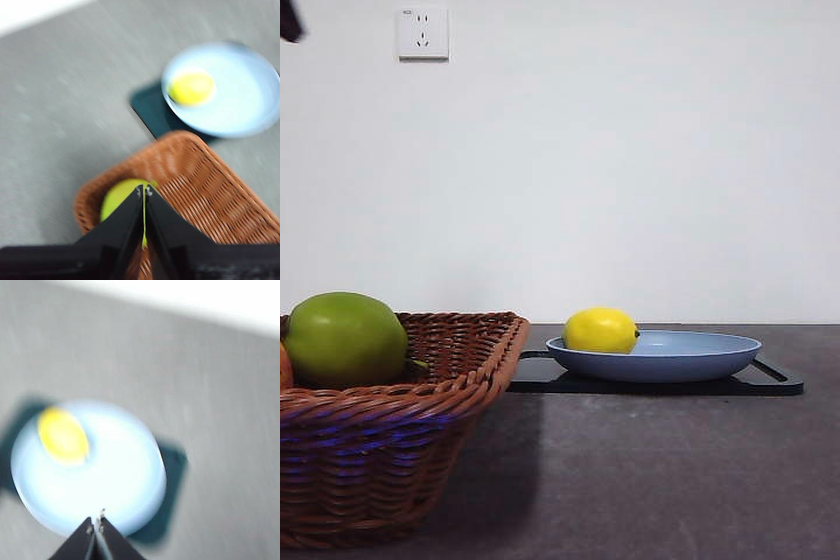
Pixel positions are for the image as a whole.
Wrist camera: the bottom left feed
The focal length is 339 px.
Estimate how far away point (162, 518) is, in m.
0.434
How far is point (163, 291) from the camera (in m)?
0.692
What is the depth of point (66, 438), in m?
0.434
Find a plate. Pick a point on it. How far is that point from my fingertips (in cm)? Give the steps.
Where the fingertips would meet: at (98, 541), depth ≈ 12.3 cm
Plate: at (105, 475), depth ≈ 45.9 cm
Forward = object depth - fingertip depth = 45.9 - 12.3 = 33.6 cm
Right of the fingertips ≈ 1.2 cm
Down from the fingertips ≈ -0.8 cm
Total distance = sqrt(forward^2 + right^2 + down^2) = sqrt(33.6^2 + 1.2^2 + (-0.8)^2) = 33.6 cm
